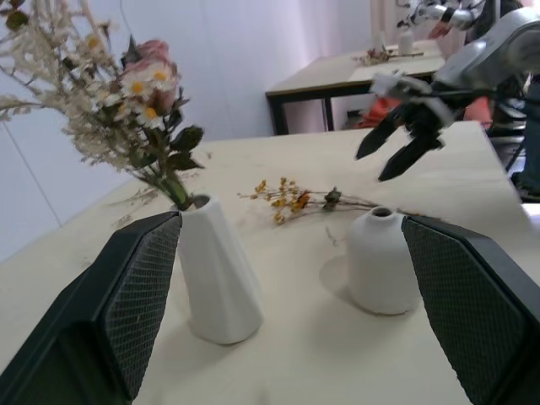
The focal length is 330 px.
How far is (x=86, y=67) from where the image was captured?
0.23 meters

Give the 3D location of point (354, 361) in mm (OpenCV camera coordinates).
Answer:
(72, 134, 282)

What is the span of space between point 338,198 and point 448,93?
0.673 feet

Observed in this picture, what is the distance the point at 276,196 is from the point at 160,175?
32.6cm

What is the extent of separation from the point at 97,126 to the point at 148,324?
21.1 cm

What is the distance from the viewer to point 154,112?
0.783ft

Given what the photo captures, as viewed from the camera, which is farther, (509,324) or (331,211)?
(331,211)

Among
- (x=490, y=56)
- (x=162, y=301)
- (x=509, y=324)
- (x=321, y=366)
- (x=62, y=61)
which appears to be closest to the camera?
(x=509, y=324)

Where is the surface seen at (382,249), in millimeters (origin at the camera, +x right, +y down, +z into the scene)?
(99, 40, 293)

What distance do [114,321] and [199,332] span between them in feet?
0.99

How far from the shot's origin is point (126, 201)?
731 mm

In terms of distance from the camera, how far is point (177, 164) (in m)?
0.28

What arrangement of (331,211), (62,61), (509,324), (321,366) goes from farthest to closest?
(331,211) → (321,366) → (62,61) → (509,324)

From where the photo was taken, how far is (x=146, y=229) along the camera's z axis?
0.265 ft

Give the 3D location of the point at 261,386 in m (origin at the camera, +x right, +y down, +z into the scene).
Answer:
(-0.008, 0.154, 0.279)

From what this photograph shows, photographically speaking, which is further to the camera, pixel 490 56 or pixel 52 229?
pixel 52 229

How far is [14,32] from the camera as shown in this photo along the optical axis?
216mm

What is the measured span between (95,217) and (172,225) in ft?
2.22

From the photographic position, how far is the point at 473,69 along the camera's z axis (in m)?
0.39

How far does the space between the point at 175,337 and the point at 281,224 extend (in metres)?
0.23

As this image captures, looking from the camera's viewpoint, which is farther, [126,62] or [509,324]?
[126,62]

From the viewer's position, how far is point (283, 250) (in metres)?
0.45

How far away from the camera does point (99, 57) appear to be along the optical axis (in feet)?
0.74
